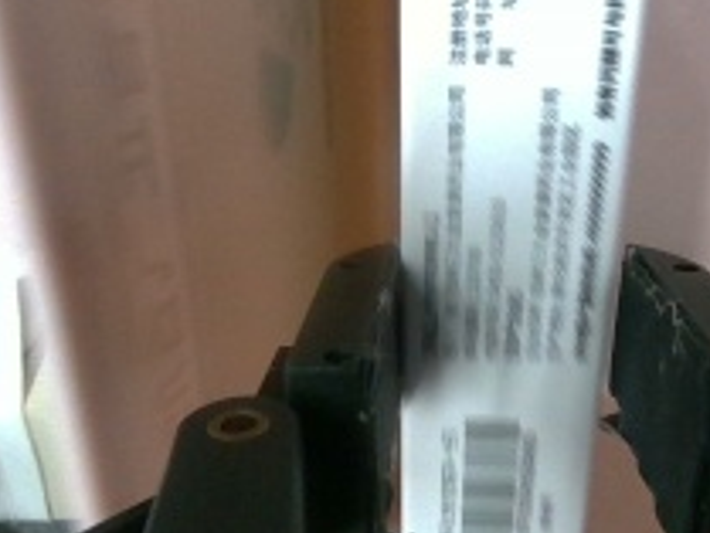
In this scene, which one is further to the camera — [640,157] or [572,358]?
[640,157]

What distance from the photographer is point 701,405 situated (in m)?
0.07

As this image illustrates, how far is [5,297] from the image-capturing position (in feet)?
0.89

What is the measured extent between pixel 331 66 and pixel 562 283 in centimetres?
11.0

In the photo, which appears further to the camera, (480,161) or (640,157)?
(640,157)

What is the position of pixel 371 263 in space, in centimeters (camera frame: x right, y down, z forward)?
(0.3, 0.0, 10.1)

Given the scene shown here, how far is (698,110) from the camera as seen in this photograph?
0.544ft

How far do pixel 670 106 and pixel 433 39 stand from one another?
0.339 ft

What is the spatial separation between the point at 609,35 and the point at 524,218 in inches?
0.95

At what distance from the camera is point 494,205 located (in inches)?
3.64

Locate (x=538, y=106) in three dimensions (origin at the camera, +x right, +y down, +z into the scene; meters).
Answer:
(0.022, -0.019, 0.088)

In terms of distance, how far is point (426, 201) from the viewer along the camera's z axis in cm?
9.4

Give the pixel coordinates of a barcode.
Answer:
(487, 517)

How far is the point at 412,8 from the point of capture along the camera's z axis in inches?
3.43

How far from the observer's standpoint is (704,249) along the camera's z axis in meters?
0.18

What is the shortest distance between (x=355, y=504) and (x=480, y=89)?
5.0cm

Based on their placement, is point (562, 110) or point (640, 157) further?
point (640, 157)

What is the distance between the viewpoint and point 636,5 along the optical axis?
0.272 feet
